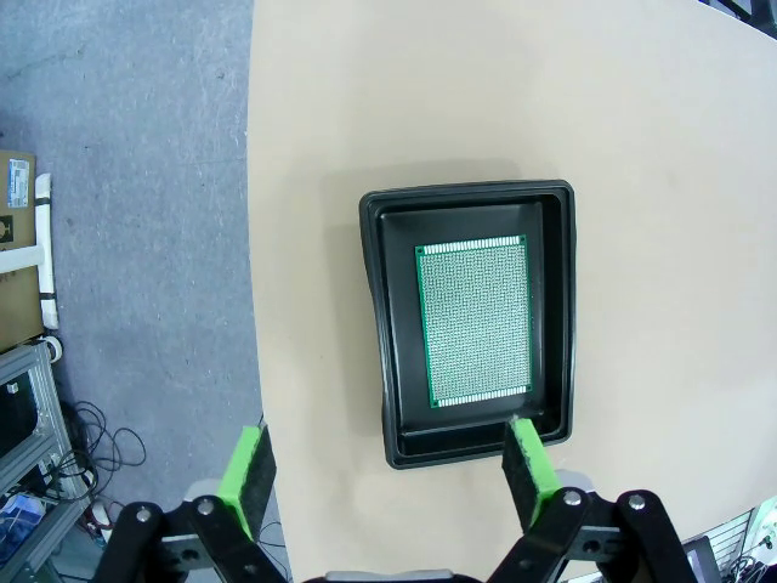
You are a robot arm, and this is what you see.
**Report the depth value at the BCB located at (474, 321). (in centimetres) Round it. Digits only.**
31

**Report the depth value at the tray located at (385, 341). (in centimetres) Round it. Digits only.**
27

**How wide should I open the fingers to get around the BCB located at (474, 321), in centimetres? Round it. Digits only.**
8

